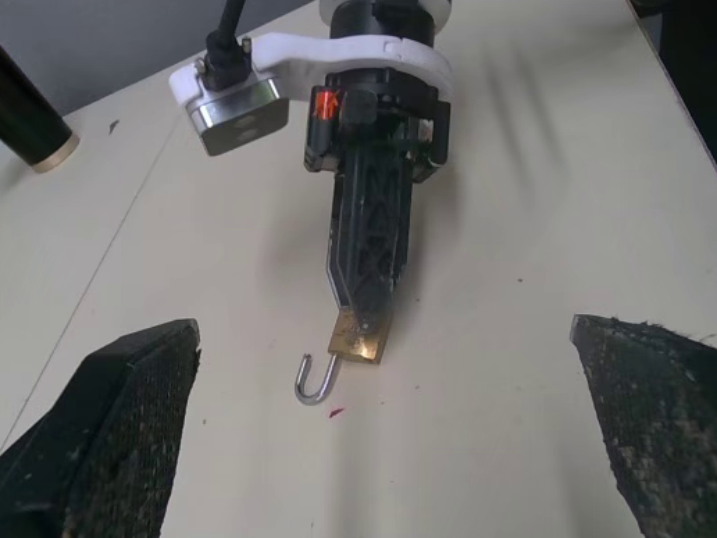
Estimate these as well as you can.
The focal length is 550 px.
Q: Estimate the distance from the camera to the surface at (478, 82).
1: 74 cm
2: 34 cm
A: 2
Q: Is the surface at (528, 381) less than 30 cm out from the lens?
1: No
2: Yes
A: 2
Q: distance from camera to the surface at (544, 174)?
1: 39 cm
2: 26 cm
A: 2
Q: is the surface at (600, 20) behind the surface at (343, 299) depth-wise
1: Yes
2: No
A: 1
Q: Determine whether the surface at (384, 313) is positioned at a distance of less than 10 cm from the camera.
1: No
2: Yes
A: 1
